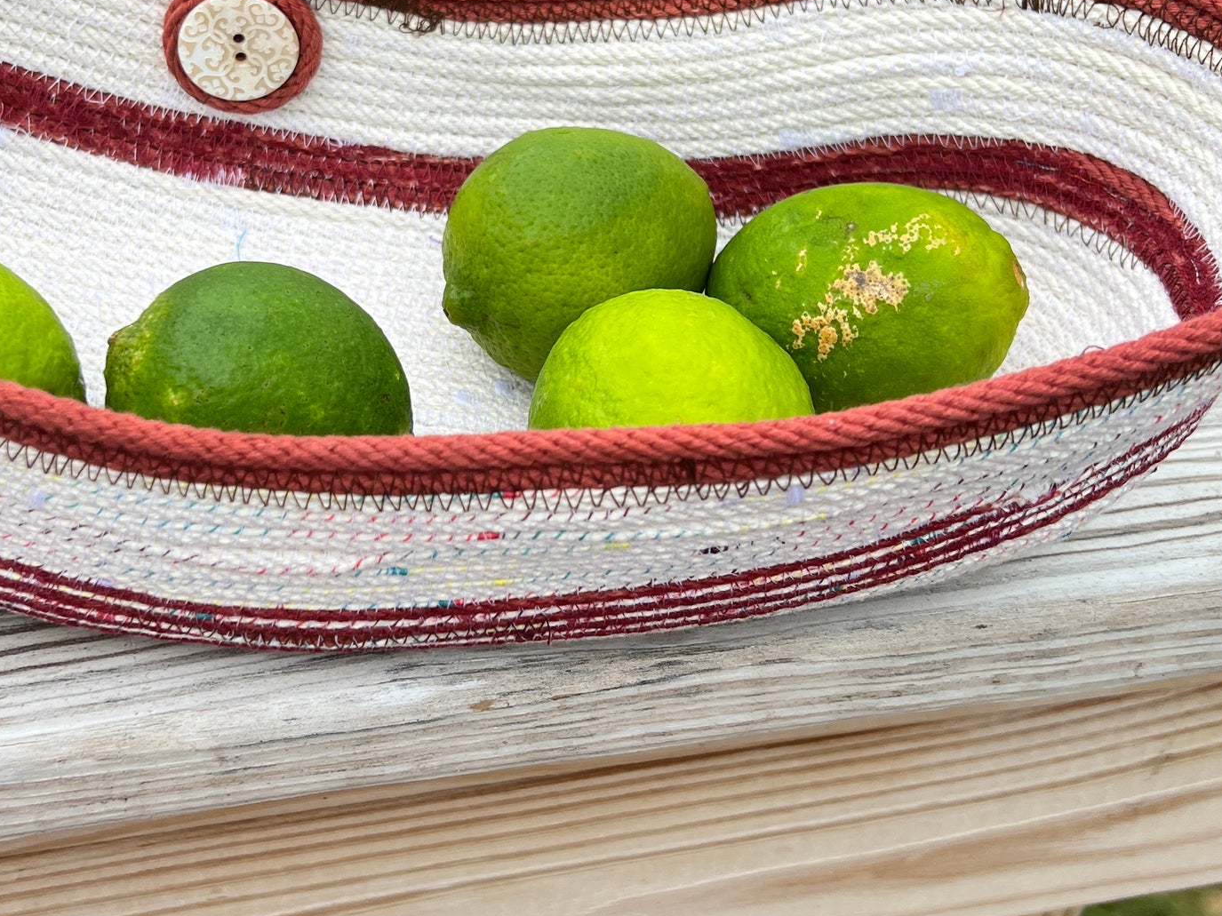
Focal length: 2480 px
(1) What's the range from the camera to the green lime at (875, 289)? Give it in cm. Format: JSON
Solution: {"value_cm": 48.0}
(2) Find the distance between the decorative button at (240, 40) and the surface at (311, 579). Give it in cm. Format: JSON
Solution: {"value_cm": 14.6}
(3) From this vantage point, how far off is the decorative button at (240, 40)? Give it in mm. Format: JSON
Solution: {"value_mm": 515}
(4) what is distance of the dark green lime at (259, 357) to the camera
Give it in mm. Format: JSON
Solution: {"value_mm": 456}
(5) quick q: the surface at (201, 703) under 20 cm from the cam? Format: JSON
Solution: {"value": false}
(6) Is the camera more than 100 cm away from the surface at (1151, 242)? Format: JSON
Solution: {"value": false}
